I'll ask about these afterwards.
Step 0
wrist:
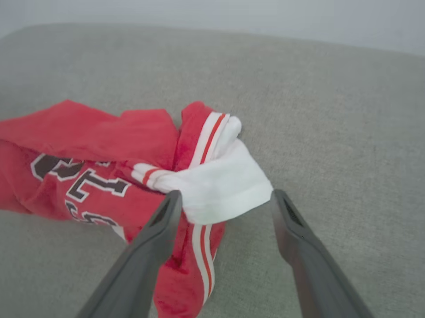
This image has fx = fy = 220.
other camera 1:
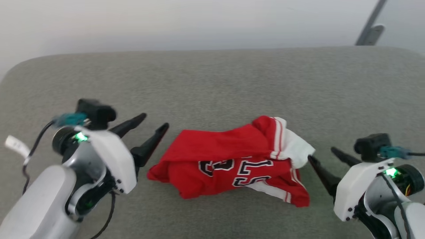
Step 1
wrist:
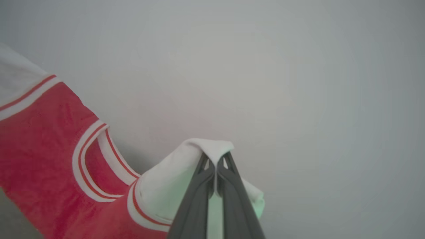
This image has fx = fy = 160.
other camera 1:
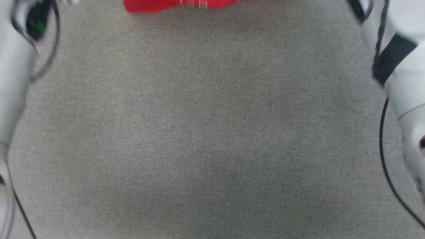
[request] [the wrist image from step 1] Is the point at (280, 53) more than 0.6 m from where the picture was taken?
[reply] nope
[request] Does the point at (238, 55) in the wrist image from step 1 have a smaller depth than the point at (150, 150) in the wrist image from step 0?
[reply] nope
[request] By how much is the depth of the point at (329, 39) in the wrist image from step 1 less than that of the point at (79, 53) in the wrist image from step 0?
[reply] 0.161 m
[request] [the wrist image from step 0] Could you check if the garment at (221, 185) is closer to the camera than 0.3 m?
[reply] yep
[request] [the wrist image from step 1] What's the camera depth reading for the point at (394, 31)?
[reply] ~0.201 m
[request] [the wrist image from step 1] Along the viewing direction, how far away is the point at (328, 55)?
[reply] ~0.243 m
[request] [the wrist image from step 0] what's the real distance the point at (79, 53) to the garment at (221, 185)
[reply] ~0.392 m
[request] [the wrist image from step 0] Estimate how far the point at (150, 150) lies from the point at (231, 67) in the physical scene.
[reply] ~0.188 m
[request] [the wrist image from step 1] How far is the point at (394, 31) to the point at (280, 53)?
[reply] ~0.142 m
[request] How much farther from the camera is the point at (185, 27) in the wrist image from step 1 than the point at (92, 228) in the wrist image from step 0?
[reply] 0.065 m
